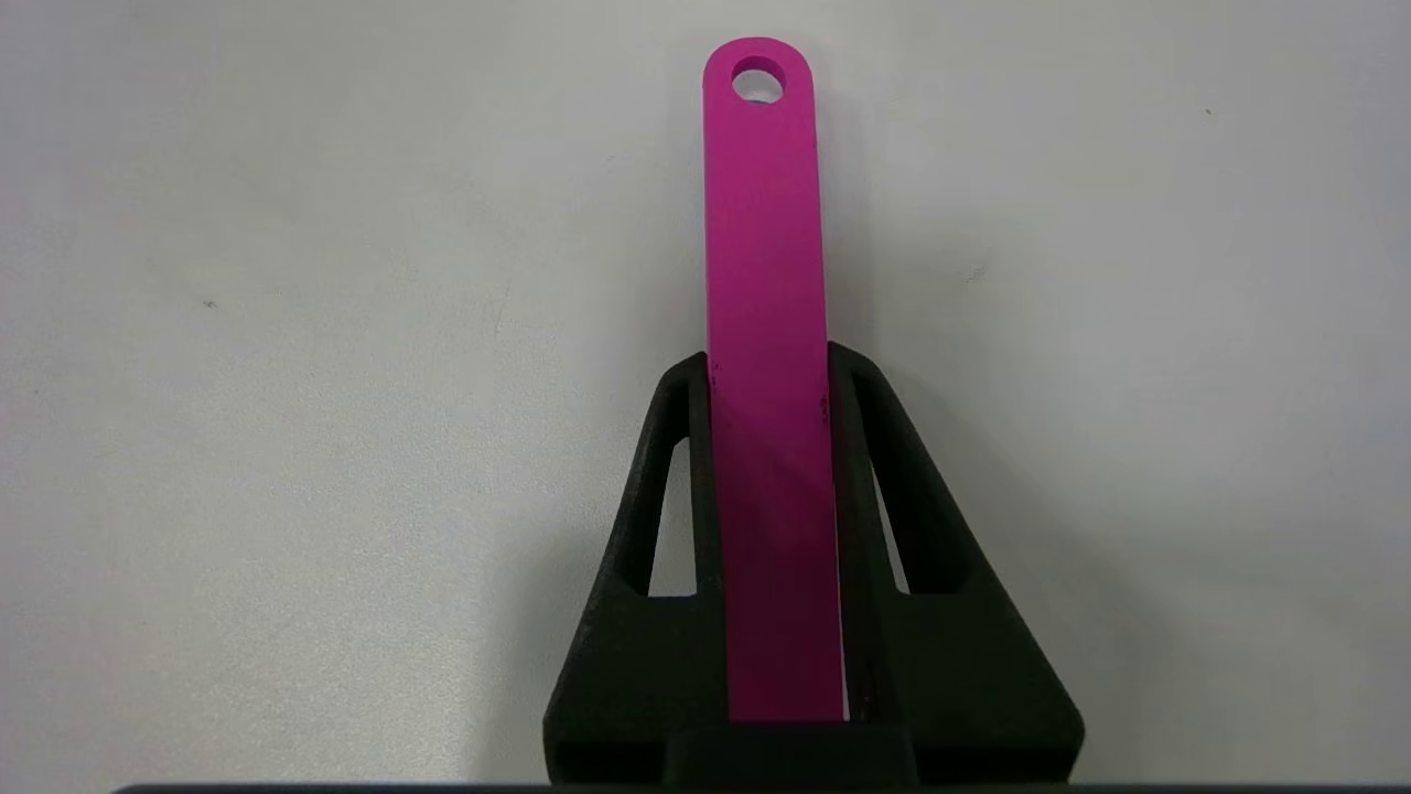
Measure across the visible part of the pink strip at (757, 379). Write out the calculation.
True size: about 1.9 cm
Edge pixels: (711, 382), (827, 377)
Size in pixels = sqrt((827 - 711)^2 + (382 - 377)^2) = 116 px
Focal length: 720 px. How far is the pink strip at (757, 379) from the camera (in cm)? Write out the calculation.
Depth = focal length * true size / size in pixels = 720 * 1.9 / 116 = 11.8 cm
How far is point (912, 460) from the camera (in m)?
0.10
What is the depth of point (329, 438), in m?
0.12
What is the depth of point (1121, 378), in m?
0.14
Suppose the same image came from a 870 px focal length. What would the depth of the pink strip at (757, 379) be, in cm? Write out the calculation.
Depth = focal length * true size / size in pixels = 870 * 1.9 / 116 = 14.2 cm
